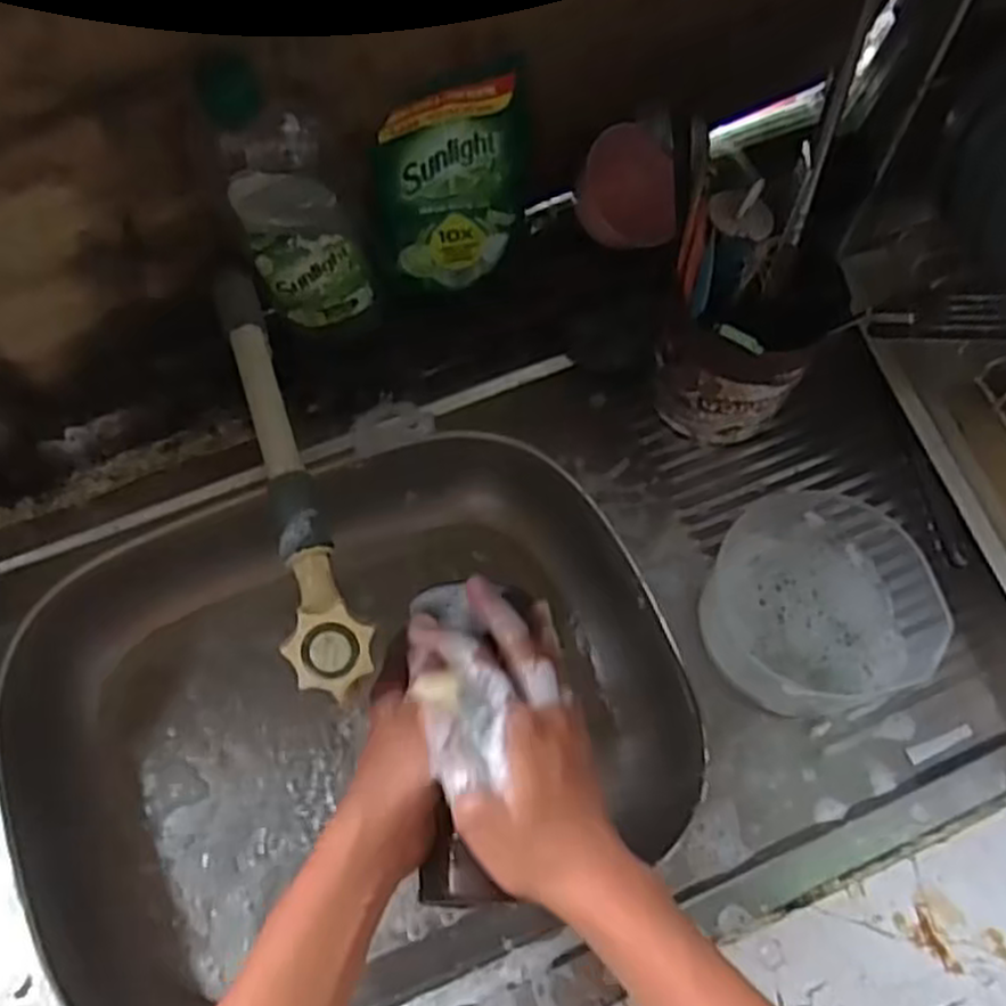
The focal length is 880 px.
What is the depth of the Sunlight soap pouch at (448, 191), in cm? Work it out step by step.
Opposite edges: (452, 84), (451, 293)
Physical size ≈ 15.6 cm
Size in the image = √((452 − 451)² + (293 − 84)²) = 209 px
Depth = focal length × physical size ÷ size in the image = 880 × 15.6 ÷ 209 = 65.7 cm
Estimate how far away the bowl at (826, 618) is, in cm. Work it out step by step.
Opposite edges: (697, 607), (950, 608)
Physical size ≈ 18.1 cm
Size in the image = √((950 − 697)² + (608 − 607)²) = 253 px
Depth = focal length × physical size ÷ size in the image = 880 × 18.1 ÷ 253 = 63.0 cm
